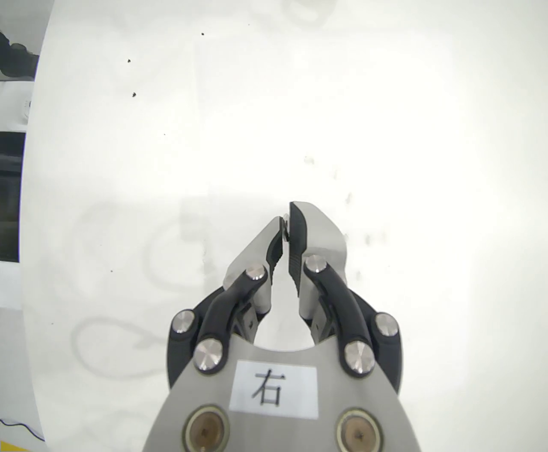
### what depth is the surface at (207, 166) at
~15 centimeters.

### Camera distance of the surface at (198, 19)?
~14 centimeters.

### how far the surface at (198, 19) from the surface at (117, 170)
~13 centimeters.

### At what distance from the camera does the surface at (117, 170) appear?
~15 centimeters.

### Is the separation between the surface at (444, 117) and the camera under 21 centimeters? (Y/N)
Y.

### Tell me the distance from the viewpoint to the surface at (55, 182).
~15 centimeters.

